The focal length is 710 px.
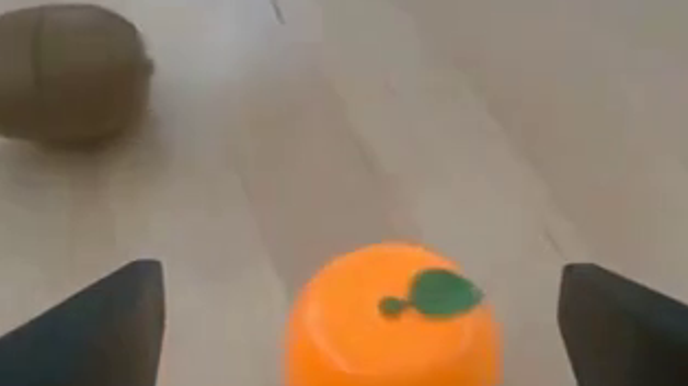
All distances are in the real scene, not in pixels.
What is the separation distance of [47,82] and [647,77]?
21.8 cm

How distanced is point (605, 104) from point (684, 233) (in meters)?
0.060

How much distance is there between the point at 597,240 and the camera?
0.747 ft

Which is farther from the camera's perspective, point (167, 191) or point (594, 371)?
point (167, 191)

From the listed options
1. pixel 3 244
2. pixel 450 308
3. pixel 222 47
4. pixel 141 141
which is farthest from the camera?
pixel 222 47

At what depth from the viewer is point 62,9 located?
24.8cm

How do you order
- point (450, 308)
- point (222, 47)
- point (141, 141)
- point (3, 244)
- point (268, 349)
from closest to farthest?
point (450, 308) < point (268, 349) < point (3, 244) < point (141, 141) < point (222, 47)

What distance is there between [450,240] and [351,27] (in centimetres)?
11.6

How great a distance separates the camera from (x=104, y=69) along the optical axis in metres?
0.243

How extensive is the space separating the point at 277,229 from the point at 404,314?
0.284 ft

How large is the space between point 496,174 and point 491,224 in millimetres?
22

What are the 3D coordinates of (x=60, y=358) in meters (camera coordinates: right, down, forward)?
(-0.029, 0.017, 0.071)

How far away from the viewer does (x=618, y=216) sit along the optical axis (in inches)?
9.19

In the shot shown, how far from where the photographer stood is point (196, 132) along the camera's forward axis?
26.8 centimetres

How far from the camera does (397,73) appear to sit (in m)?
0.282

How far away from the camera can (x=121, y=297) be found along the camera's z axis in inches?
3.42

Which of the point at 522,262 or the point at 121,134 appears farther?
the point at 121,134

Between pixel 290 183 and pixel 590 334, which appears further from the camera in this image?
pixel 290 183

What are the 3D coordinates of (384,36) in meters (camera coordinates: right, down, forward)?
(0.017, -0.066, 0.298)

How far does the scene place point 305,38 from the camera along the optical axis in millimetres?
300

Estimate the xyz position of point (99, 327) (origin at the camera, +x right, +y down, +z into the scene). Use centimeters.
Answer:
(-2.7, 1.5, 7.8)

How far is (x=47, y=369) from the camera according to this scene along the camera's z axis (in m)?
0.068

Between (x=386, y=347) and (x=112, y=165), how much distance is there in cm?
14.7
